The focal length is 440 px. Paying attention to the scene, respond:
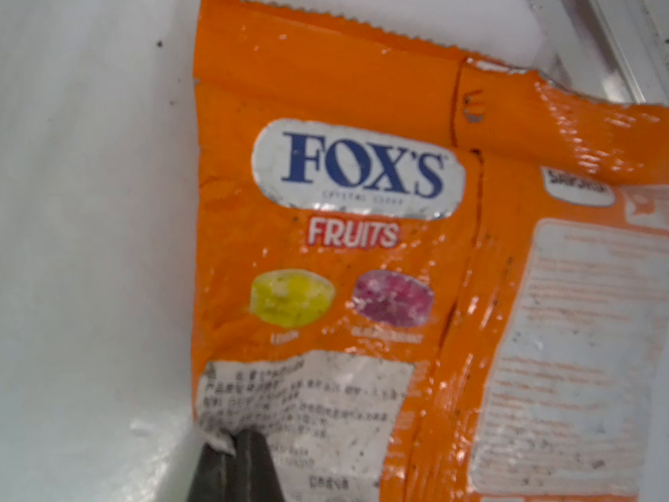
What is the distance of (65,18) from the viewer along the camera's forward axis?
0.249 ft

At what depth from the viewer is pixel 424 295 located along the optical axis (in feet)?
0.34

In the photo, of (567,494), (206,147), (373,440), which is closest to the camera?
(206,147)

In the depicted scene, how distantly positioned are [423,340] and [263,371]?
0.121ft

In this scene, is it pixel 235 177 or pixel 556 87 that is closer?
pixel 235 177

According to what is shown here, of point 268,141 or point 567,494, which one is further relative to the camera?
point 567,494

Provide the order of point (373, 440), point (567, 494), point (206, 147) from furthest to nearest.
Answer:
point (567, 494)
point (373, 440)
point (206, 147)

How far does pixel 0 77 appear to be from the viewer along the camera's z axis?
0.241ft

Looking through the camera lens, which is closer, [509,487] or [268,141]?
[268,141]

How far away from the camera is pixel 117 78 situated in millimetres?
82

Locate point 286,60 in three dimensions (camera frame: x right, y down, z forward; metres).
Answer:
(-0.010, -0.037, 0.089)

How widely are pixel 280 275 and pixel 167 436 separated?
2.02 inches

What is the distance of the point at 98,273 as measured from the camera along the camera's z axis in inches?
3.53

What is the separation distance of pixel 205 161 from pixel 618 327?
0.347 ft

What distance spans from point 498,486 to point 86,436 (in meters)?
0.10

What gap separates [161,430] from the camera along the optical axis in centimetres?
10.4

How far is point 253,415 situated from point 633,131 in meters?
0.11

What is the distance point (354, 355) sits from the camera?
9.9 centimetres

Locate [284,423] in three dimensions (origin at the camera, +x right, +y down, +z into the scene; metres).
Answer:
(-0.012, 0.034, 0.096)

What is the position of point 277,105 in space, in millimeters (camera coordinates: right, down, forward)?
(-12, -28, 86)

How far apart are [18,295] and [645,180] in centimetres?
15.0

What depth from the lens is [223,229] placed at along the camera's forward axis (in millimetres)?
85

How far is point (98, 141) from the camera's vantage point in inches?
3.29
